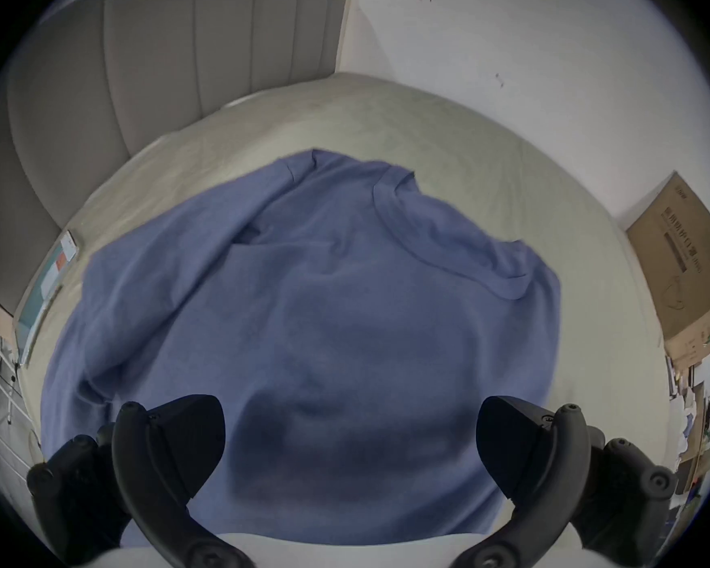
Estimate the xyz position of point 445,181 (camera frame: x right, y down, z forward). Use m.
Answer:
(0.110, -0.125, 0.249)

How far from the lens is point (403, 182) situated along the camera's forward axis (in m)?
0.212

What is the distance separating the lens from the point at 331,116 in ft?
1.012

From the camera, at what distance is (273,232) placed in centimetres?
16.9

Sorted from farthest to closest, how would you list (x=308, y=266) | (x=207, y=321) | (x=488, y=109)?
(x=488, y=109) → (x=308, y=266) → (x=207, y=321)

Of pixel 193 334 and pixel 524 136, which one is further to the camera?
pixel 524 136

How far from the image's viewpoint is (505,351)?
6.17 inches

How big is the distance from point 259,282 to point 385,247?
0.335 feet

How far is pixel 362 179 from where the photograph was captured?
0.672 feet

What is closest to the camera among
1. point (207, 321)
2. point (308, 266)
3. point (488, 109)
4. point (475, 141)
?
point (207, 321)

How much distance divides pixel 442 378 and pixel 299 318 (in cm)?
10.4

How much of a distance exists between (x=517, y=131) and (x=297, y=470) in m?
1.050

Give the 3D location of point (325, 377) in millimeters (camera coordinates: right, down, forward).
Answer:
(-18, 56, 130)

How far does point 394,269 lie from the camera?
7.00 inches

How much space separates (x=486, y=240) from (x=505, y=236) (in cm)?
6.1

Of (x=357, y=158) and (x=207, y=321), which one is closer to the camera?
(x=207, y=321)

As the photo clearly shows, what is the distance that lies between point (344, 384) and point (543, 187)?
52.4 cm

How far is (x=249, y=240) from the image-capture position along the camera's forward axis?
6.40 inches

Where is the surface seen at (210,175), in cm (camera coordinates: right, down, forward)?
(-15.4, -11.7, 19.6)

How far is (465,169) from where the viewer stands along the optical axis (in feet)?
0.923

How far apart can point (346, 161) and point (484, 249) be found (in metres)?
0.157

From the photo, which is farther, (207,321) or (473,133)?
(473,133)

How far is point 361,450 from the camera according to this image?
4.35 inches
